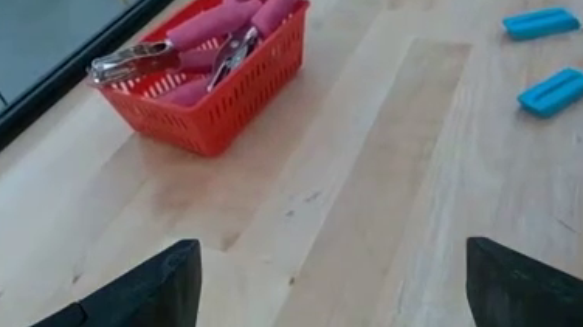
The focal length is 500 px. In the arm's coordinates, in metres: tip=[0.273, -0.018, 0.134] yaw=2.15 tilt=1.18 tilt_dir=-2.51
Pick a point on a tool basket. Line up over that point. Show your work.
Tool basket: pixel (203, 70)
Where the gripper would land: below the picture
Offset right in the picture: about -0.088 m
Offset up in the picture: about 0.279 m
Picture right, in the arm's axes = (cos(yaw), sin(yaw)) = (cos(2.15), sin(2.15)) = (-0.547, 0.837)
Picture up, in the arm's axes = (-sin(yaw), cos(yaw)) = (-0.837, -0.547)
Move = offset right * picture right + offset up * picture up = -0.088 * (-0.547, 0.837) + 0.279 * (-0.837, -0.547) = (-0.185, -0.226) m
Goal = tip + move = (0.273, -0.018) + (-0.185, -0.226) = (0.088, -0.244) m
Length of the move = sqrt((-0.185)^2 + (-0.226)^2) = 0.292 m
Lined up before moving (within 0.02 m)? 0.292 >= 0.02, so no
